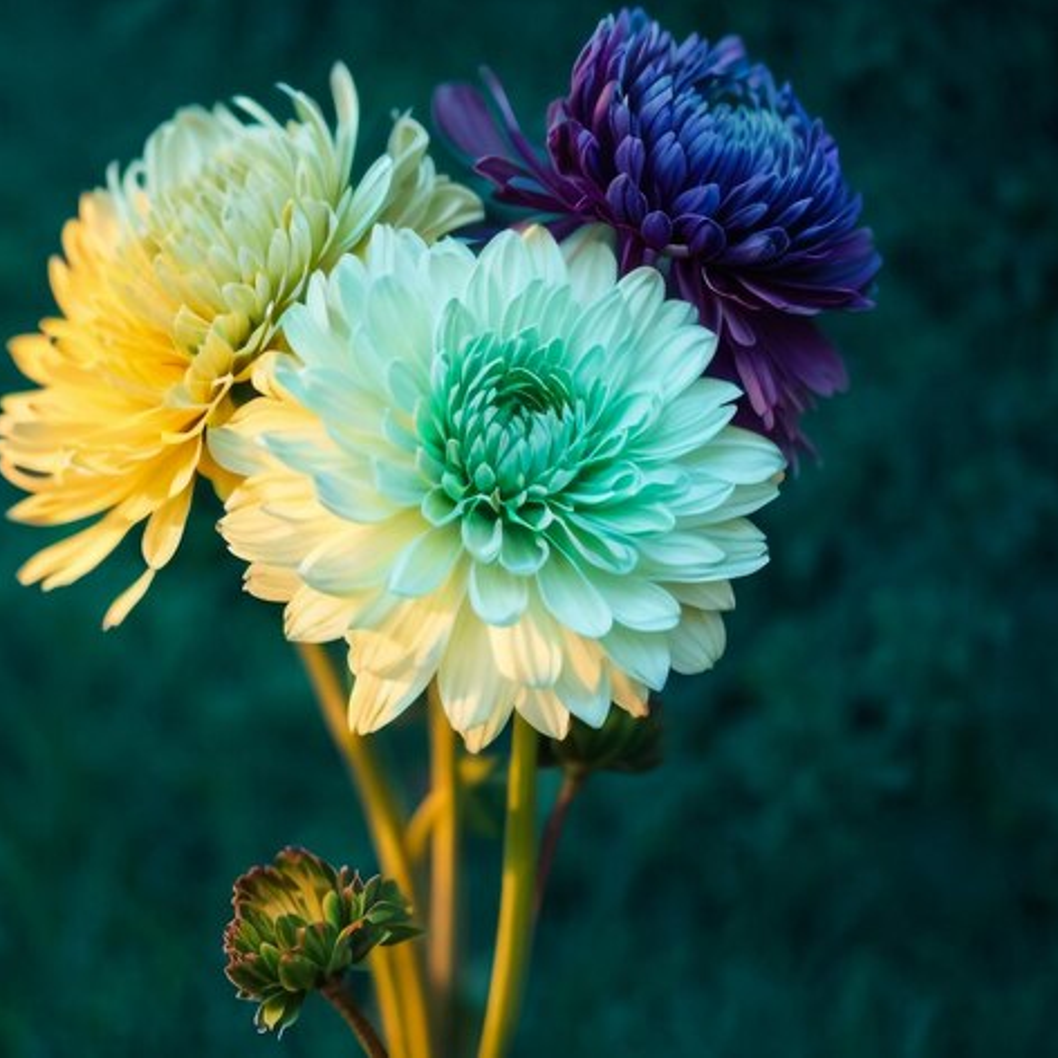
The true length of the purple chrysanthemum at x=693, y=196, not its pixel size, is 8 centimetres.
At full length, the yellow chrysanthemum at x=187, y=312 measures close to 11 centimetres.
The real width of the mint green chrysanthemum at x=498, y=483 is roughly 9 centimetres.
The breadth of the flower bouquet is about 14 centimetres.
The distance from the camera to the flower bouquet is 44 centimetres.
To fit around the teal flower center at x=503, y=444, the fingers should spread 4 centimetres.
